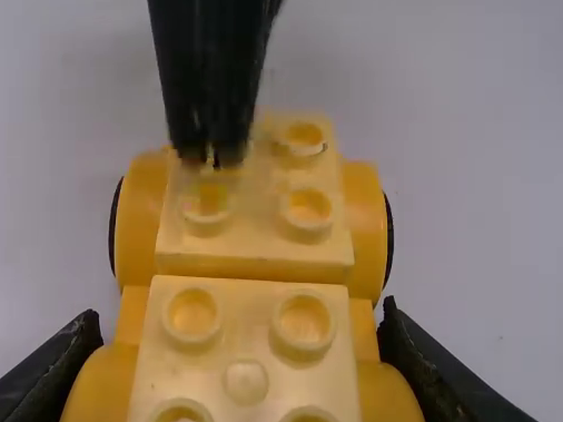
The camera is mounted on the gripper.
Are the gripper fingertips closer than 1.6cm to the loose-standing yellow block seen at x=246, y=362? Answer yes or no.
No.
